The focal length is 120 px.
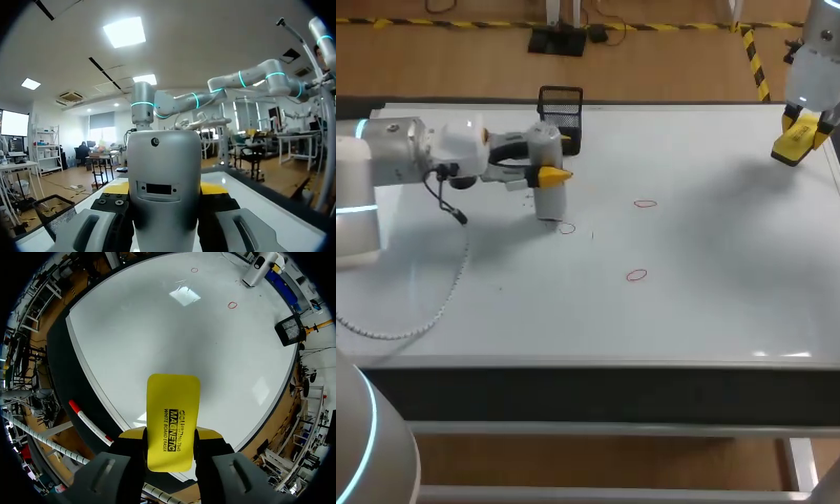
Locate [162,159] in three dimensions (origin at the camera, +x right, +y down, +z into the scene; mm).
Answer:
(-3, 20, 71)

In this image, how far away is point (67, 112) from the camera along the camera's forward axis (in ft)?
12.703

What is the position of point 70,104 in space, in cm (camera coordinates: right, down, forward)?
(-386.5, -89.7, 359.2)

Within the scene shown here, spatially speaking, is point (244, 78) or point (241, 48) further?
point (241, 48)

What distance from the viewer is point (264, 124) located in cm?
379.3

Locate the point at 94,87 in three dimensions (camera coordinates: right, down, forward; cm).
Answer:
(-218.9, -116.4, 303.4)

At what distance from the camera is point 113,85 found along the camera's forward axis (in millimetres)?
3164

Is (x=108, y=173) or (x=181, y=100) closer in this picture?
(x=181, y=100)

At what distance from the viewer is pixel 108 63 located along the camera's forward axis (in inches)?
83.76

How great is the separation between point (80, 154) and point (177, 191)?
5.590m

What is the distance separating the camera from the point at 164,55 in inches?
87.68

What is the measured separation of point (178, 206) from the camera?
67mm

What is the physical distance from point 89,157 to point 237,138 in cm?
286.8

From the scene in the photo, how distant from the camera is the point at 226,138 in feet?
6.667

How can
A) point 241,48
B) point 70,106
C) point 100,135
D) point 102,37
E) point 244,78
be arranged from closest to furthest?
point 244,78
point 102,37
point 241,48
point 70,106
point 100,135

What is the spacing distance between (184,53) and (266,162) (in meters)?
3.442

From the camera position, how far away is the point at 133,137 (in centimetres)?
7.8

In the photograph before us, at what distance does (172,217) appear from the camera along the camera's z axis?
0.213 ft

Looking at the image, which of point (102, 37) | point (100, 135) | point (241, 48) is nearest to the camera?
point (102, 37)

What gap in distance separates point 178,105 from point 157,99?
0.110 metres

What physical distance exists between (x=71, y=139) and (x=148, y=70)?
14.123 ft

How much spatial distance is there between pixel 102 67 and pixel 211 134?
443.4 cm
